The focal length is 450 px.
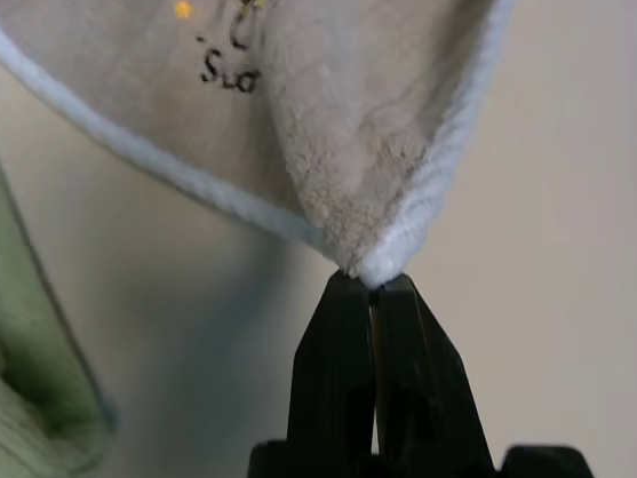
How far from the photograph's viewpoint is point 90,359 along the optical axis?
6.90 inches

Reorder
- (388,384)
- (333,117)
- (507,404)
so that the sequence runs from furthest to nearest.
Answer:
(507,404)
(333,117)
(388,384)

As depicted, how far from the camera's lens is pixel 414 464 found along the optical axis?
0.061 m

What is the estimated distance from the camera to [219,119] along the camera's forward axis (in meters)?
0.161

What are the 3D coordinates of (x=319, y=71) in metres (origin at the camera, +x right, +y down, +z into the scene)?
(0.000, -0.056, 0.149)

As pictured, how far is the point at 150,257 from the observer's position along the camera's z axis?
185 mm

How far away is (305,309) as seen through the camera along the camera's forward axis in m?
0.193

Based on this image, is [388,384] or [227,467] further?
[227,467]

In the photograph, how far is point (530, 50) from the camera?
22.4 cm

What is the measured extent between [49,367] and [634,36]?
1.042 feet

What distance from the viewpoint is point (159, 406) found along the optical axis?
0.589 ft

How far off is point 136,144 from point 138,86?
2.1cm

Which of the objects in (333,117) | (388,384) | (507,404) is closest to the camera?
(388,384)

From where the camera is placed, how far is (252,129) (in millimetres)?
159

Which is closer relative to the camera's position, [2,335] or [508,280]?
[2,335]

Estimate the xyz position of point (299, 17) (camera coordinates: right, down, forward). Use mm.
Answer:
(-7, -78, 157)

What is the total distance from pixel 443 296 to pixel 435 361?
5.14 inches

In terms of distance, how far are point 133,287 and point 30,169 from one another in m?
0.062

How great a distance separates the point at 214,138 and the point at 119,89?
0.039 m

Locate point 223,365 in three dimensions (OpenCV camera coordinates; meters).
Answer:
(-0.039, 0.052, 0.185)

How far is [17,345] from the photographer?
154 mm

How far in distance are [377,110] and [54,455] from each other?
0.502 ft

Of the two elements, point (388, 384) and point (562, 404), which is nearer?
point (388, 384)
